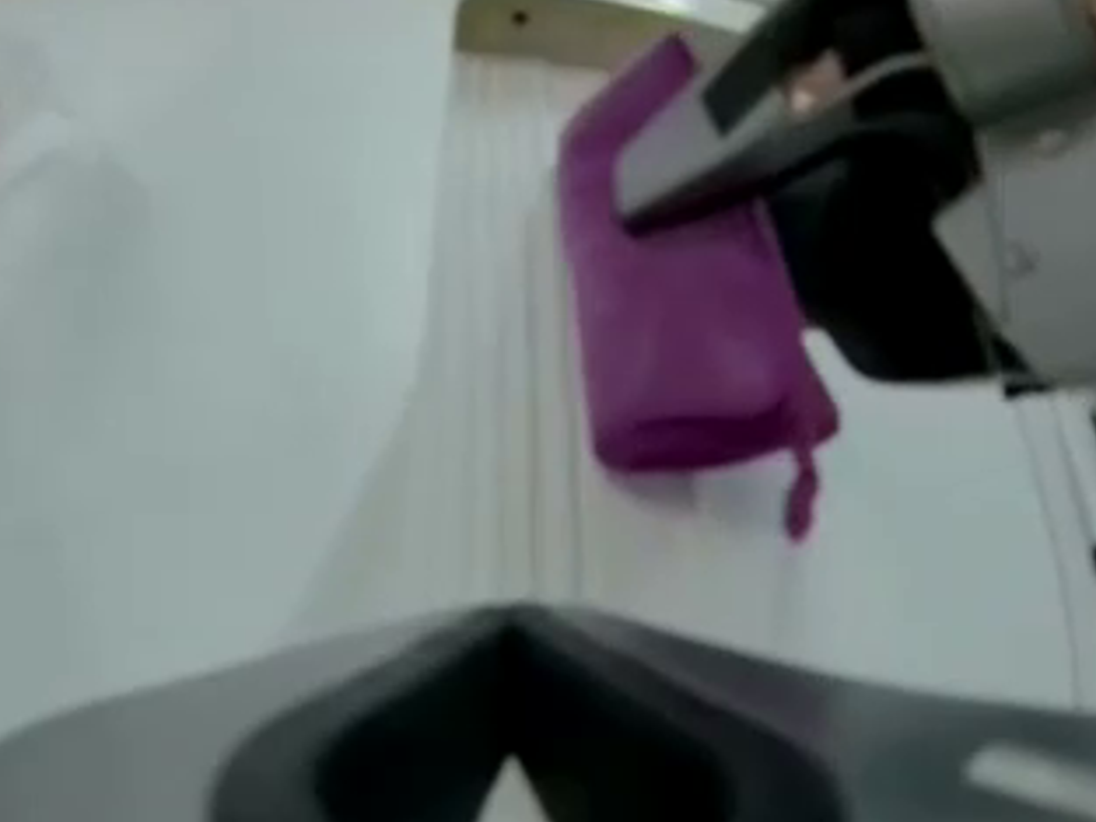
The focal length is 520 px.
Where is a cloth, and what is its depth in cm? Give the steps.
Location: (677, 309)
Edge pixels: (580, 341), (785, 271)
Apparent size = sqrt((785 - 580)**2 + (341 - 271)**2) = 217 px
Actual size ~ 6.3 cm
Depth = focal length * actual size / apparent size = 520 * 6.3 / 217 = 15.1 cm
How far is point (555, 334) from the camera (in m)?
0.181
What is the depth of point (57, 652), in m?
0.476
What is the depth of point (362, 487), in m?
0.624
